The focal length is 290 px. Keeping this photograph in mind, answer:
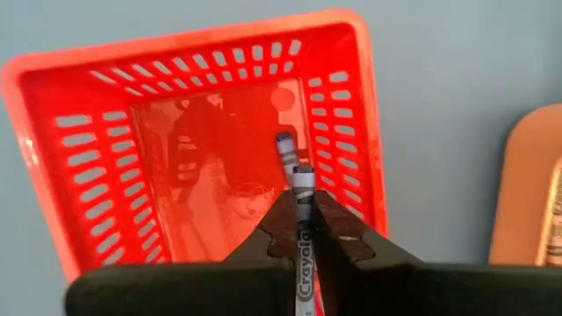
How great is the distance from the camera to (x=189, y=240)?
0.154 meters

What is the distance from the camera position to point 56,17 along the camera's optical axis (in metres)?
0.131

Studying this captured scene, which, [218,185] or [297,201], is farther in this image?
[218,185]

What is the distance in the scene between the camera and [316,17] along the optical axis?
88mm

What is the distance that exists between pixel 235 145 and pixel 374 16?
96 millimetres

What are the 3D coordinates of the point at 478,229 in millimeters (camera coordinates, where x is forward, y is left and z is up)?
(173, -120, -43)

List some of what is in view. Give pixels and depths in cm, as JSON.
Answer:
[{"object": "grey-wrapped crayon", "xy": [299, 180], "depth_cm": 10.5}, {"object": "red tray", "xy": [97, 149], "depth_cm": 11.3}]

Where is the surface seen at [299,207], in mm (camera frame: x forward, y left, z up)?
(87, -6, -15)

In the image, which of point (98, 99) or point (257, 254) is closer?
point (257, 254)

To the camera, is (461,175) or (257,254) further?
(461,175)

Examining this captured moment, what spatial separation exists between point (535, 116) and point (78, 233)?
0.704 ft

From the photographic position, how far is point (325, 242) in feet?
0.273

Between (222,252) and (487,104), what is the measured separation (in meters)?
0.169

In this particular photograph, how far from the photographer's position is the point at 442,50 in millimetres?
151

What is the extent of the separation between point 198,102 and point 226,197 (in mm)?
51

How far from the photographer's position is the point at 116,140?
0.411 ft

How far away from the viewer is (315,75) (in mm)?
127

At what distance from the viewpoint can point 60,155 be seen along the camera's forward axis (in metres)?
0.096
